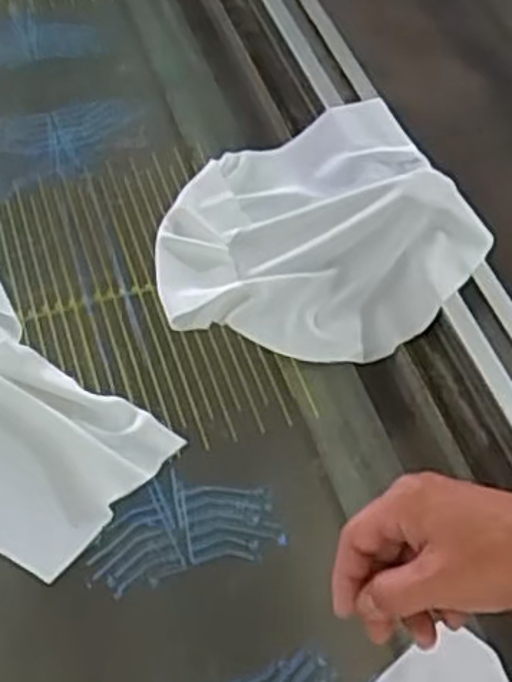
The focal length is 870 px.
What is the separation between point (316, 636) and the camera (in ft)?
1.761

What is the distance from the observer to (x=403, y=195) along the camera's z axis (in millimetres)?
661

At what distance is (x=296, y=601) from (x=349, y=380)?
0.532ft

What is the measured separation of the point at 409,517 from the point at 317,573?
109 mm

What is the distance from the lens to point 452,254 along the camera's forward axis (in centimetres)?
66.7

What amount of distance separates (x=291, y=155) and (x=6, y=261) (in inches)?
10.06

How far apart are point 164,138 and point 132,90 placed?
0.068m

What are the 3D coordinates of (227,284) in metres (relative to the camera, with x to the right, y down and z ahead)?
(-0.022, -0.043, 0.661)

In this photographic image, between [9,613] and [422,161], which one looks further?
[422,161]

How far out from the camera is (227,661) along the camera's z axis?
0.526 meters

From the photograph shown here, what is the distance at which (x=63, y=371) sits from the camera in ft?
2.000

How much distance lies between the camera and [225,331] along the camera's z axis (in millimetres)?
645

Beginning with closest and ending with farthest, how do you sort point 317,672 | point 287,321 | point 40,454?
point 317,672 → point 40,454 → point 287,321

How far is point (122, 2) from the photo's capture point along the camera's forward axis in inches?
33.31

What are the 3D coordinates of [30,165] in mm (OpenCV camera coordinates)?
(-192, -150, 726)

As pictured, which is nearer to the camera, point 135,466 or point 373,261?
point 135,466

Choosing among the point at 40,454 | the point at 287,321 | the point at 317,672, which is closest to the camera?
the point at 317,672

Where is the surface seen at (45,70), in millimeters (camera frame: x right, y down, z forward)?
(-195, -250, 783)

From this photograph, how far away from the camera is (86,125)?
2.469 feet

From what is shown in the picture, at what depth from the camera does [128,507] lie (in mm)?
566

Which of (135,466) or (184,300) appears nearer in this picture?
(135,466)

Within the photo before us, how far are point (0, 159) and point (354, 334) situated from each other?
0.336m

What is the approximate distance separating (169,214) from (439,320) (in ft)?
0.732
